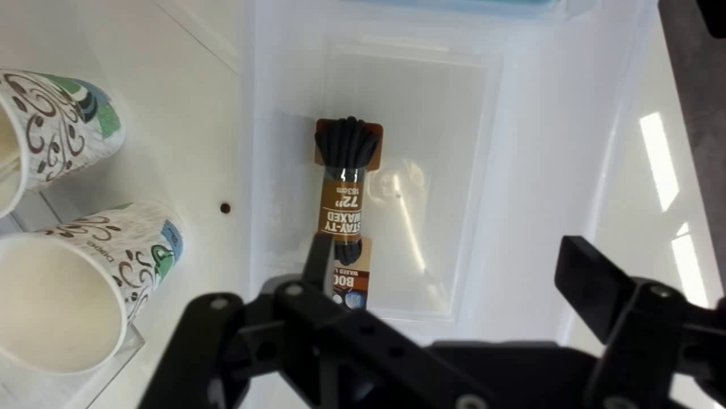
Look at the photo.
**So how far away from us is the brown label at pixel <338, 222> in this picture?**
28.9 cm

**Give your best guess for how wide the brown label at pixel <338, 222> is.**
2.8 cm

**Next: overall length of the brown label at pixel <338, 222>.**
4.3 cm

